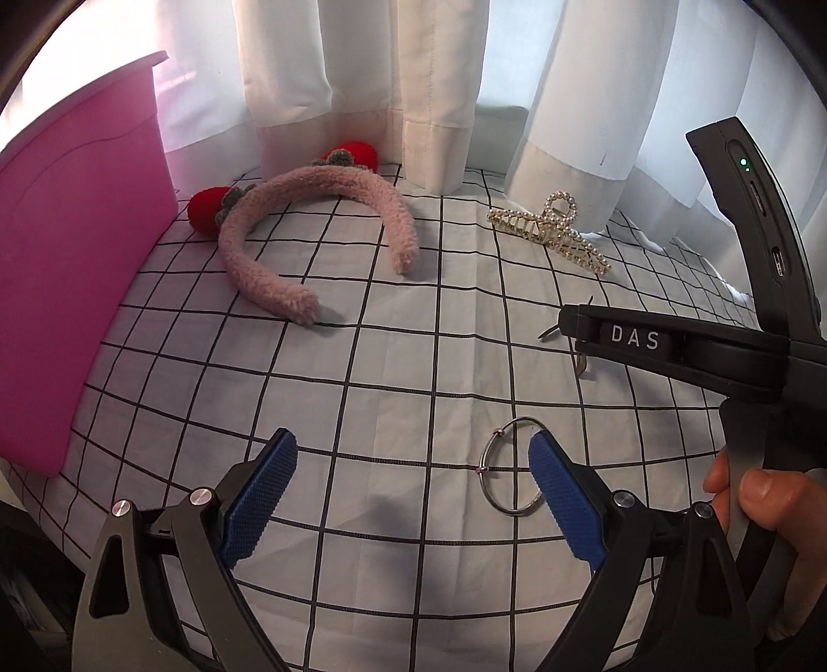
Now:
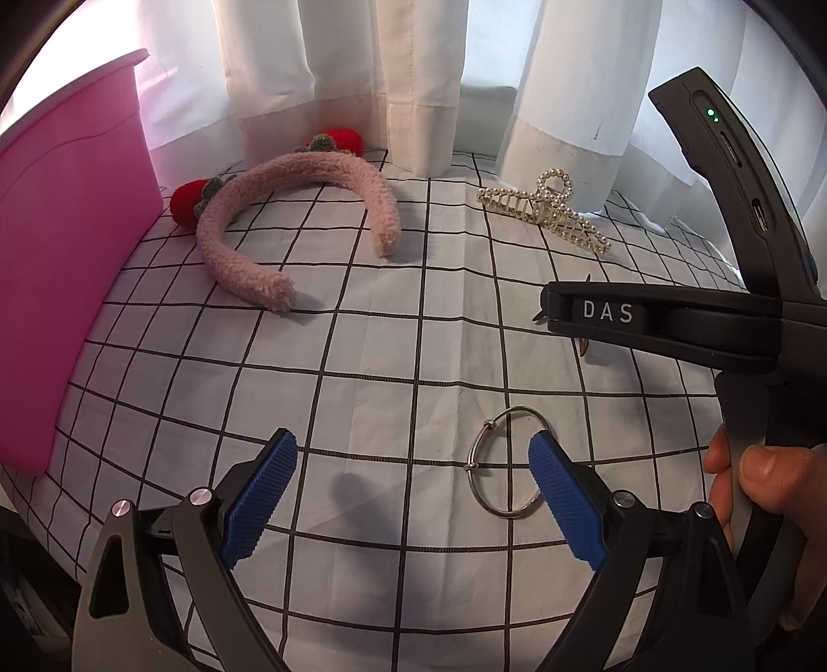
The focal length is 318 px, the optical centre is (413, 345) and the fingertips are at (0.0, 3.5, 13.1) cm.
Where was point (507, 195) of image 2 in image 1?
[516, 217]
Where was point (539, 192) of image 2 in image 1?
[546, 214]
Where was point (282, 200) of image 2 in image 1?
[300, 211]
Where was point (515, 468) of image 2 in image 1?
[520, 471]
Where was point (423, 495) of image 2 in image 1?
[439, 495]
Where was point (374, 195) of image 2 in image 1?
[393, 214]
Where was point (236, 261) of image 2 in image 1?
[262, 274]
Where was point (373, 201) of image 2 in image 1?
[392, 220]
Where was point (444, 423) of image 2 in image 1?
[458, 431]
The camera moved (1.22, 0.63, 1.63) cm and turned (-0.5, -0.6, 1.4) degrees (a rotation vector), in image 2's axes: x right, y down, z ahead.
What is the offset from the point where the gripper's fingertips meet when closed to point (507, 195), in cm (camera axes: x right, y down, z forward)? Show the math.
Same point in image 1: (516, 217)
Lens distortion: too large to triangulate
Estimated depth ≈ 22.2 cm
Right of the camera ≈ 7.4 cm
Down from the camera ≈ -11.7 cm
Offset = (right, down, depth) - fingertips = (7.4, -11.7, 22.2) - (0.0, 3.5, 13.1) = (7.4, -15.2, 9.1) cm
Between the fingers? no
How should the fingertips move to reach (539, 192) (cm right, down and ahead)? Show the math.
Same point in image 1: (546, 214)
Lens distortion: too large to triangulate
Estimated depth ≈ 23.4 cm
Right of the camera ≈ 10.8 cm
Down from the camera ≈ -13.1 cm
Offset = (right, down, depth) - fingertips = (10.8, -13.1, 23.4) - (0.0, 3.5, 13.1) = (10.8, -16.6, 10.3) cm
Between the fingers? no
